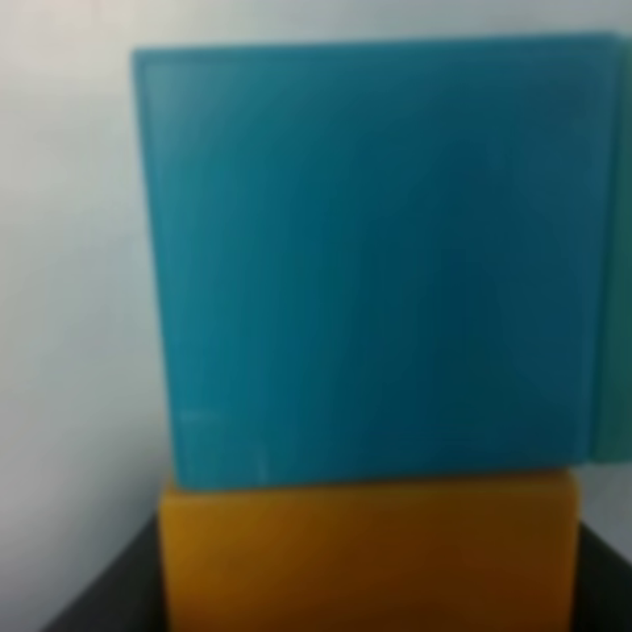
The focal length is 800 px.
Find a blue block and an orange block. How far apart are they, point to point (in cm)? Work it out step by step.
Blue block: at (377, 262), depth ≈ 8.0 cm
Orange block: at (369, 560), depth ≈ 8.9 cm
Difference in the image plane ≈ 3.2 cm
Depth difference = 8.9 - 8.0 = 0.9 cm
Distance = √(difference in the image plane² + depth difference²) = √(3.2² + 0.9²) = 3.3 cm
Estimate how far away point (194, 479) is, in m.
0.085
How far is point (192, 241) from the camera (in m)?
0.078
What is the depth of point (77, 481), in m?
0.118
